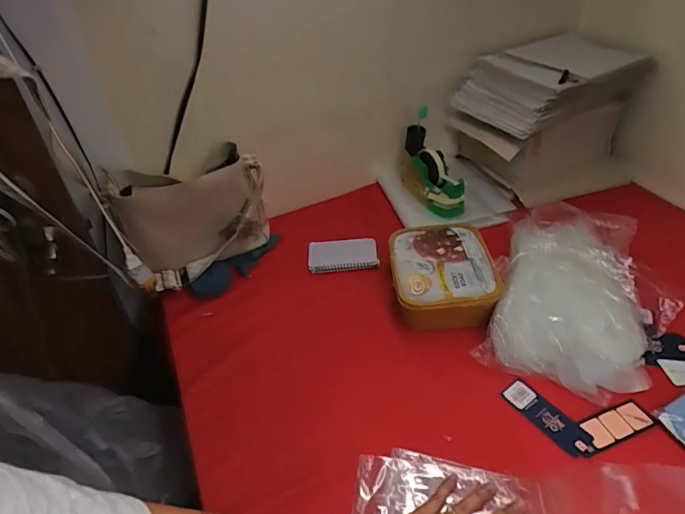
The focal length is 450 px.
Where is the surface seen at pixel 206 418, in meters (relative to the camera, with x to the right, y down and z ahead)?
(-0.203, 0.242, 0.672)

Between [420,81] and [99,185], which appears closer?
[99,185]

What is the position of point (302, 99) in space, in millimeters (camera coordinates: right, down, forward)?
(-80, -311, 887)

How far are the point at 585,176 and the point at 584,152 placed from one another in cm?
7.3

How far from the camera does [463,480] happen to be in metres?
0.567

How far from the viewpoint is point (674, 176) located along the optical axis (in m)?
0.991

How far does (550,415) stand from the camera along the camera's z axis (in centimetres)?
62.4

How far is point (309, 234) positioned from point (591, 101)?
63.1 cm

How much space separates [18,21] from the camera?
591 millimetres

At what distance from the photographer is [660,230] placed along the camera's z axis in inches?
37.51

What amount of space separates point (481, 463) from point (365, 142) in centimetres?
83.4

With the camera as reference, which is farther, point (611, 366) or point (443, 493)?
point (611, 366)

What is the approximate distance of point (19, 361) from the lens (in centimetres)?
84.6

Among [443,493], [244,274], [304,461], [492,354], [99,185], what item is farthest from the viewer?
[244,274]

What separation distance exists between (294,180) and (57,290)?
675 millimetres

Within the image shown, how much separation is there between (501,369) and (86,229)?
2.422ft

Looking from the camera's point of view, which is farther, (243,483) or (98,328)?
(98,328)

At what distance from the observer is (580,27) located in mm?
1097

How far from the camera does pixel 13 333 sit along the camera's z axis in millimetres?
803

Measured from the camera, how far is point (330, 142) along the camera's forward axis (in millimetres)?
1121

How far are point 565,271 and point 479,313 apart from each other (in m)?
0.141

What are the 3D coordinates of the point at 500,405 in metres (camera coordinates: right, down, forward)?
(0.230, 0.216, 0.654)

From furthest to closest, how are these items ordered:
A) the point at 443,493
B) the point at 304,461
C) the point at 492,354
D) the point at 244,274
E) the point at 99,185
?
the point at 244,274, the point at 99,185, the point at 492,354, the point at 304,461, the point at 443,493
